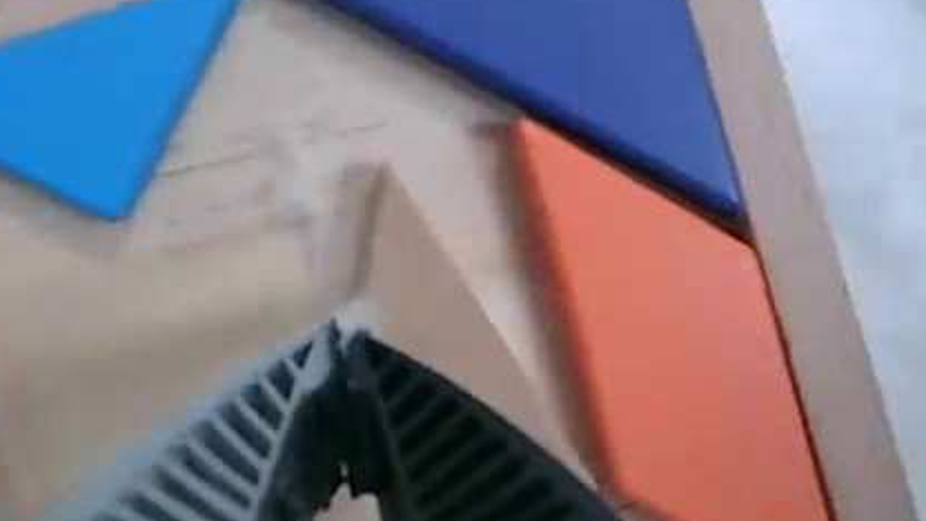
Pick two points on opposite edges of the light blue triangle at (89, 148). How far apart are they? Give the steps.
Actual span ≈ 2.4 cm
Endpoints: (51, 26), (110, 216)
Apparent span = √((110 - 51)² + (216 - 26)²) = 199 px
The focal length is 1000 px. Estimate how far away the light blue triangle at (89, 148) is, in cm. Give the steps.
Depth = focal length × actual span / apparent span = 1000 × 2.4 / 199 = 12.1 cm
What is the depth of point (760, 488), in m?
0.13
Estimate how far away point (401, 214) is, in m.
0.13
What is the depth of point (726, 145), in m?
0.13
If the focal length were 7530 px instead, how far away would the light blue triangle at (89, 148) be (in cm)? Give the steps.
Depth = focal length × actual span / apparent span = 7530 × 2.4 / 199 = 90.8 cm
